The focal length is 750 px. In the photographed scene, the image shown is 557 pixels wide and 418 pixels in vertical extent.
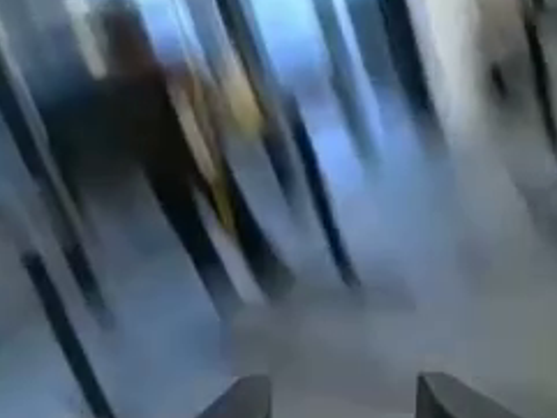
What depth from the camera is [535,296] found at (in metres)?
2.463

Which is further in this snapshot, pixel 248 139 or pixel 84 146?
pixel 248 139

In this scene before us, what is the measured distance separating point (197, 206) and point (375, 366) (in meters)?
1.401

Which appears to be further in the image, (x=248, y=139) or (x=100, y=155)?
(x=248, y=139)

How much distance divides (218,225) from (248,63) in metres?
0.790

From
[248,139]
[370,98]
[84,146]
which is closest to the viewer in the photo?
[84,146]

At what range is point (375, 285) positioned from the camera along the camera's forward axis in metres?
3.022

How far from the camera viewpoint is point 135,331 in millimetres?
3341

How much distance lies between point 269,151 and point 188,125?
0.428 m

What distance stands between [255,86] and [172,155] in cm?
54.1

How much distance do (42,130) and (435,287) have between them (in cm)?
175.9

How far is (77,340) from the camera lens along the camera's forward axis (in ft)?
10.611

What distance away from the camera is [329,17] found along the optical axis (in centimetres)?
386.7

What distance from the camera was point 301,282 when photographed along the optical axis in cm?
329.6

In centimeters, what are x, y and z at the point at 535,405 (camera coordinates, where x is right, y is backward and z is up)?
(67.2, -191.7, -51.5)

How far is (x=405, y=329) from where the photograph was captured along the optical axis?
262.0cm

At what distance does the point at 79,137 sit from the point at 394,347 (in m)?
1.661

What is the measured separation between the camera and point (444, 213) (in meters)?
3.455

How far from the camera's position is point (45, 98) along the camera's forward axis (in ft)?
10.599

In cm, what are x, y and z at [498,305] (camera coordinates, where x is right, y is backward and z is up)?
(72.9, -246.8, -32.5)

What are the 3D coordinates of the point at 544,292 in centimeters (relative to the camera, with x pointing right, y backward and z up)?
(88.6, -247.8, -28.0)

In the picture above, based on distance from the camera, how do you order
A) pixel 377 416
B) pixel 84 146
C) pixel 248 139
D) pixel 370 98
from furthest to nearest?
1. pixel 370 98
2. pixel 248 139
3. pixel 84 146
4. pixel 377 416

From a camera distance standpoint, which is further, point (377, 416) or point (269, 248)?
point (269, 248)
